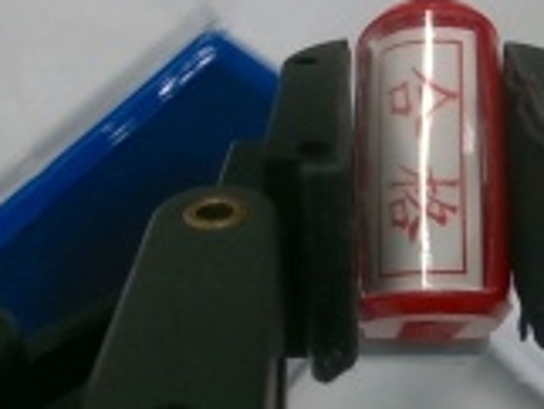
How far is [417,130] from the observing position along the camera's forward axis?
99 millimetres

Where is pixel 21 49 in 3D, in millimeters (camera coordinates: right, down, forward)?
(-80, -51, 250)

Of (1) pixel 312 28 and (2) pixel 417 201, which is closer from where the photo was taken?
(2) pixel 417 201

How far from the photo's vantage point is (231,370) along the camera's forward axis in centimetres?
6.1

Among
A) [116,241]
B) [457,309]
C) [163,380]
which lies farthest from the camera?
[116,241]

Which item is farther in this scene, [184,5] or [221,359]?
[184,5]

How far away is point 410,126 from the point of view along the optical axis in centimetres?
10.0

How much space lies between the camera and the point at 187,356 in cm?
6.2

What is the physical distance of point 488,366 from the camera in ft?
0.62

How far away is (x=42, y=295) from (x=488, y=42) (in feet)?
0.44

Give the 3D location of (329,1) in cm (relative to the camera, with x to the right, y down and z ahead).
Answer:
(2.0, -7.0, 25.0)

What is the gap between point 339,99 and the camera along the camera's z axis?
98 mm

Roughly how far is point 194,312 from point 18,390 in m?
0.02

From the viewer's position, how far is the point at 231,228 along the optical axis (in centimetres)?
7.9

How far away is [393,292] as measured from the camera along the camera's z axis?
0.10 meters

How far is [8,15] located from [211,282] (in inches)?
8.45

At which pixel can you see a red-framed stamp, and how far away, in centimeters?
[427, 177], 9.8 centimeters

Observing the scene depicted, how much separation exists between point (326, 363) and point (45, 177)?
133 millimetres
